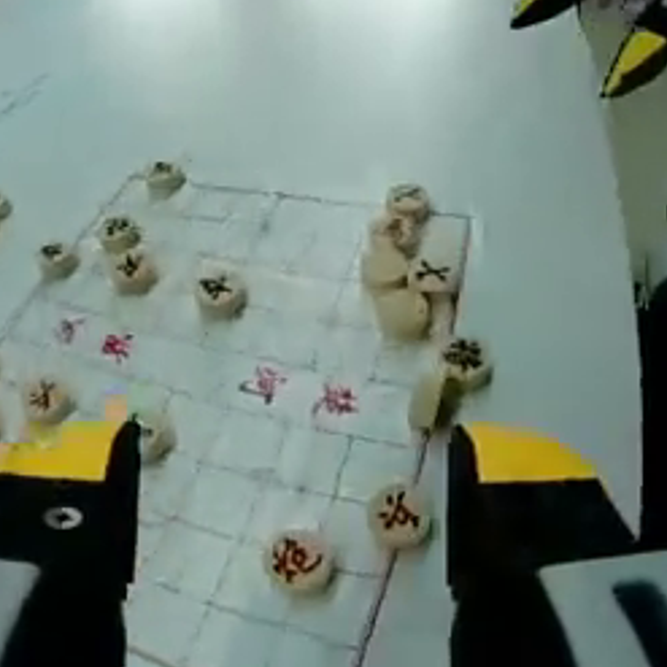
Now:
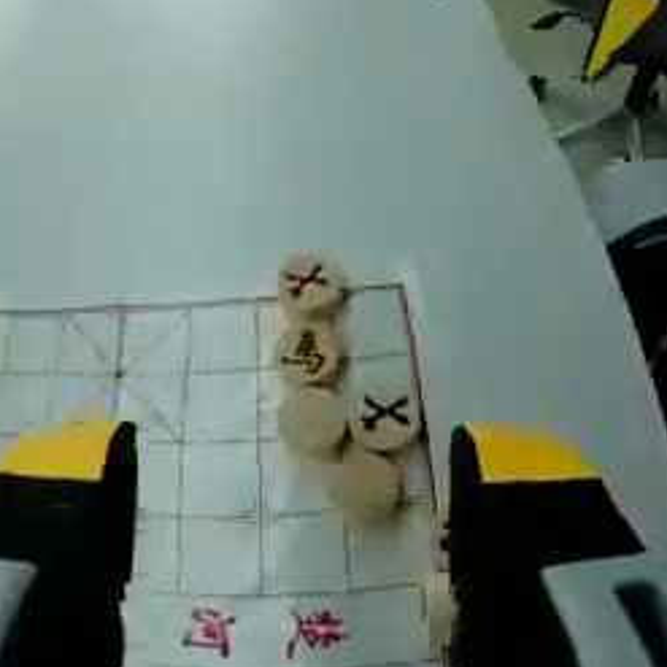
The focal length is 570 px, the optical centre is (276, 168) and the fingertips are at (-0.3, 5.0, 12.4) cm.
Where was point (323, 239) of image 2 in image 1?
[424, 179]
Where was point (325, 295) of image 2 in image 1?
[416, 204]
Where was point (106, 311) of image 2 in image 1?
[266, 194]
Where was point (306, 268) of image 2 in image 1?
[408, 189]
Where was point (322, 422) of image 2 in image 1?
[389, 268]
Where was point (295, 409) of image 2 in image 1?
[374, 259]
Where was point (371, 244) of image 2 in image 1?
[457, 191]
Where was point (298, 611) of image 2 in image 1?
[329, 385]
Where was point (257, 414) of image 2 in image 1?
[348, 267]
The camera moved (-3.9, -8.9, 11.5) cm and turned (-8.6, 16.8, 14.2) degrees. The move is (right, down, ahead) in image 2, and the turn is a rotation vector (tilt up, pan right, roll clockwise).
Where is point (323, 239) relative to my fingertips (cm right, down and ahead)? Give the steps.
In image 1: (424, 179)
Lens distortion: small
With the camera's turn undone = (424, 179) rotated by (8.6, -16.8, -14.2) degrees = (243, 79)
Parallax in y = 79 − 239 = -160 px
Pixels from centre = 79 − 168 = -89 px
Depth = (focal length × move down − pixels from centre × move ahead) / parallax = (570 × (-8.9) − (-89) × 11.5) / (-160) = (-5073 − (-1023.5)) / (-160) = -4049.5 / (-160) = 25.3 cm
Right of the camera = (x − centre x) × depth / focal length = (323 − 276) × 25.3 / 570 = 2.1 cm
Down from the camera = (y − centre y) × depth / focal length = (239 − 168) × 25.3 / 570 = 3.2 cm
From the fingertips = (right, down, depth) − fingertips = (2.1, 3.2, 25.3) − (-0.3, 5.0, 12.4) = (2.4, -1.8, 12.9) cm
Would closing now pinch that exact spot? no
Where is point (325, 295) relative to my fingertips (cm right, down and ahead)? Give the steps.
In image 1: (416, 204)
Lens distortion: small
With the camera's turn undone = (416, 204) rotated by (8.6, -16.8, -14.2) degrees = (242, 105)
Parallax in y = 105 − 295 = -190 px
Pixels from centre = 105 − 168 = -63 px
Depth = (focal length × move down − pixels from centre × move ahead) / parallax = (570 × (-8.9) − (-63) × 11.5) / (-190) = (-5073 − (-724.5)) / (-190) = -4348.5 / (-190) = 22.9 cm
Right of the camera = (x − centre x) × depth / focal length = (325 − 276) × 22.9 / 570 = 2.0 cm
Down from the camera = (y − centre y) × depth / focal length = (295 − 168) × 22.9 / 570 = 5.1 cm
From the fingertips = (right, down, depth) − fingertips = (2.0, 5.1, 22.9) − (-0.3, 5.0, 12.4) = (2.3, 0.1, 10.5) cm
Would closing now pinch that exact spot? no
